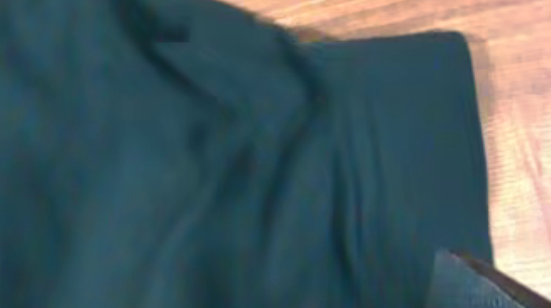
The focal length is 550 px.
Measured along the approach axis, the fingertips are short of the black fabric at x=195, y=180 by 14.9 centimeters.
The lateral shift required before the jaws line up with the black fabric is 0.9 centimeters left.
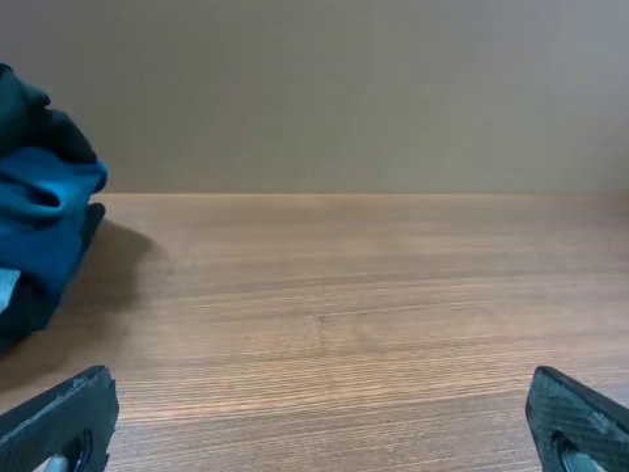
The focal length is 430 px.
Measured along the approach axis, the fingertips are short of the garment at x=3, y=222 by 20.1 centimeters.
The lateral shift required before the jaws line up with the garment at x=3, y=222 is 22.9 centimeters left.
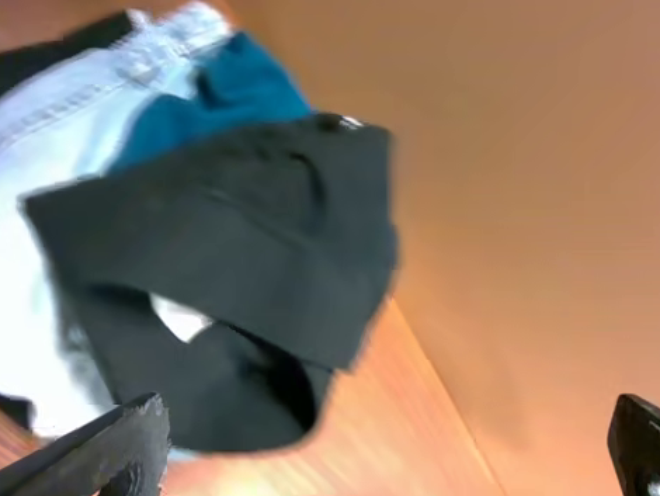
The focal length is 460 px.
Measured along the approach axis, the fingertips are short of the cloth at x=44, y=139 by 18.8 centimeters.
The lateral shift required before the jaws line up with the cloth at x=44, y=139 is 19.9 centimeters left.
